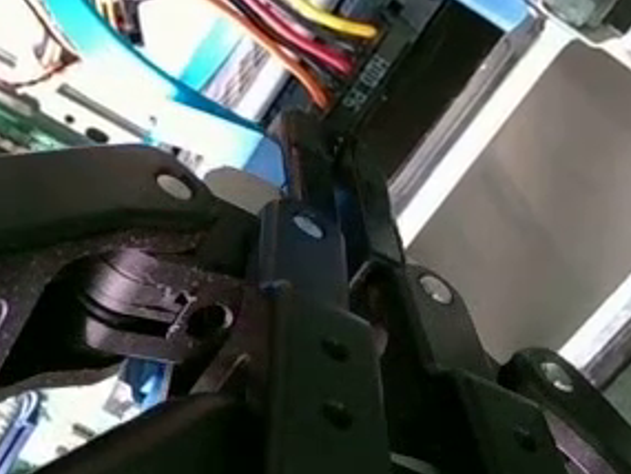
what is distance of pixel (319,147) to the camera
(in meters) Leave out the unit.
0.153

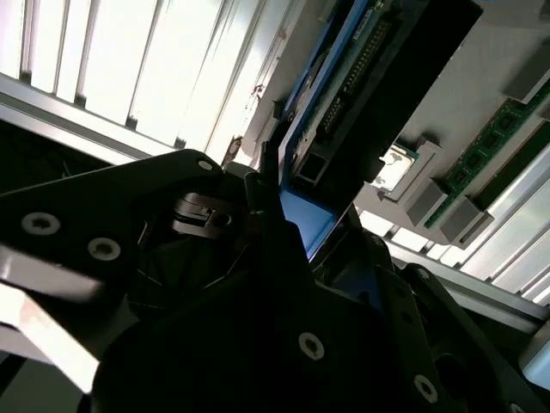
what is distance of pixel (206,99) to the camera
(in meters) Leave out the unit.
0.252

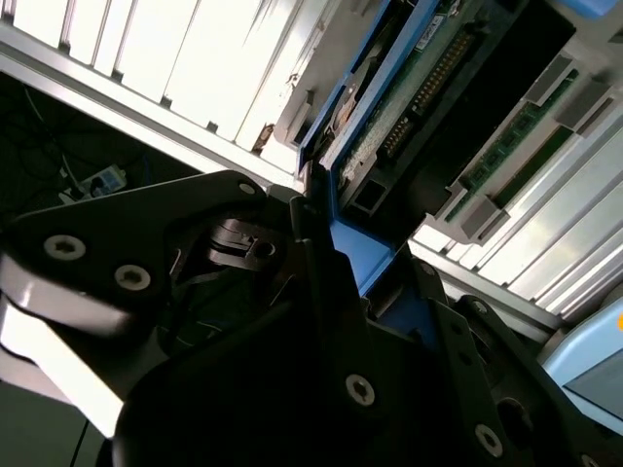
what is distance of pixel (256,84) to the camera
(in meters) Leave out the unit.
0.294

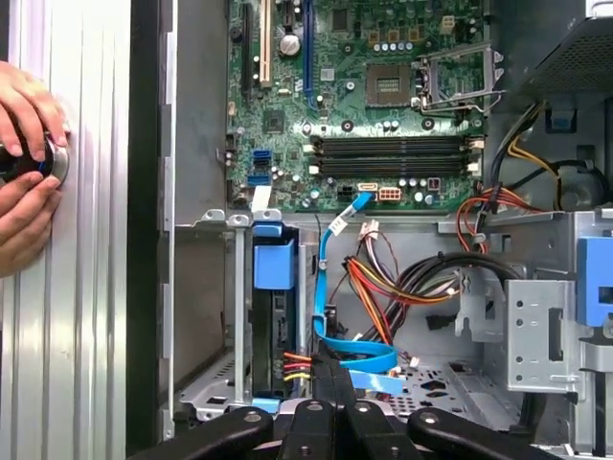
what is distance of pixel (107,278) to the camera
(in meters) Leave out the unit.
0.427

